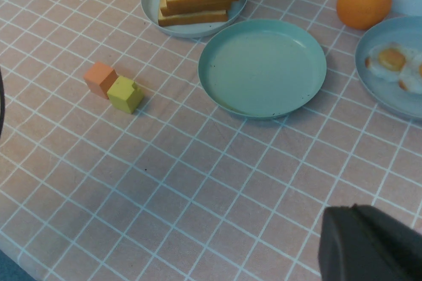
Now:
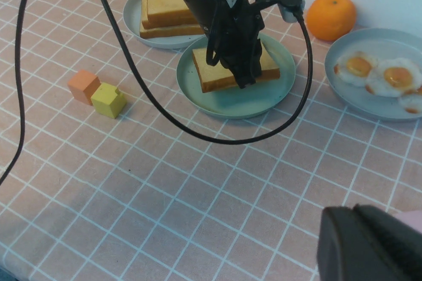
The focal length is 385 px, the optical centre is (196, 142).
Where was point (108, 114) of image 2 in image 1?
[125, 109]
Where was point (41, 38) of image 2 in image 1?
[57, 25]
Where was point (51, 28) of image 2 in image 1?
[67, 15]
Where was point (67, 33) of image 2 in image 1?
[83, 20]
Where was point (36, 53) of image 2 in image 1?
[52, 42]
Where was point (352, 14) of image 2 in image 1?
[387, 1]
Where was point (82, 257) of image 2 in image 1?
[97, 260]
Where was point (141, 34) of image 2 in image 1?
[159, 22]
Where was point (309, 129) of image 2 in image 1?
[335, 128]
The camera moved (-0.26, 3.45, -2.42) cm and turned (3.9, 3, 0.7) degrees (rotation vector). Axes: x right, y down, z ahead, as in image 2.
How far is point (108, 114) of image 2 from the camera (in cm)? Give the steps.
In image 1: (125, 109)
Lens distortion: small
Without the rotation = (125, 109) rotated by (-3.9, -3, -0.7) degrees = (104, 136)
Shift in y = 136 − 114 = 22 px
Pixels from centre = 136 − 142 = -6 px
Depth = (focal length × move down − pixels from centre × move ahead) ÷ shift = (385 × 3.45 − (-6) × (-2.42)) ÷ 22 = (1328.25 − 14.52) ÷ 22 = 1313.73 ÷ 22 = 59.7 cm
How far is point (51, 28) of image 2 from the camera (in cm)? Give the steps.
In image 1: (67, 15)
Lens distortion: small
Without the rotation = (67, 15) rotated by (-3.9, -3, -0.7) degrees = (46, 43)
Shift in y = 43 − 28 = 15 px
Pixels from centre = 43 − 142 = -99 px
Depth = (focal length × move down − pixels from centre × move ahead) ÷ shift = (385 × 3.45 − (-99) × (-2.42)) ÷ 15 = (1328.25 − 239.58) ÷ 15 = 1088.67 ÷ 15 = 72.6 cm
